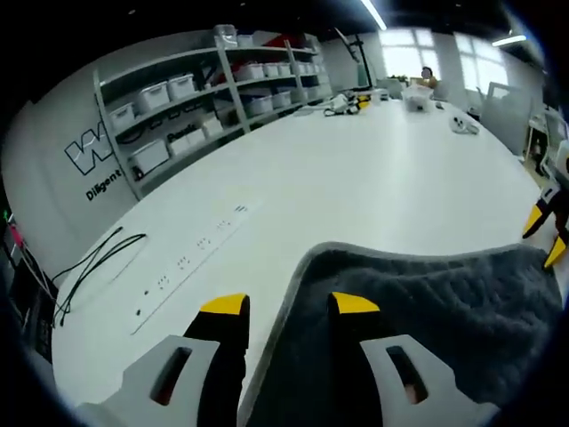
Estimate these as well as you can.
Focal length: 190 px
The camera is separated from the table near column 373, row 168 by 0.304m.
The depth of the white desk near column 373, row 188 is 0.257m.
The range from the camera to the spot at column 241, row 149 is 0.677m.
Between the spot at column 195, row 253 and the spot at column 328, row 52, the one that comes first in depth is the spot at column 195, row 253.
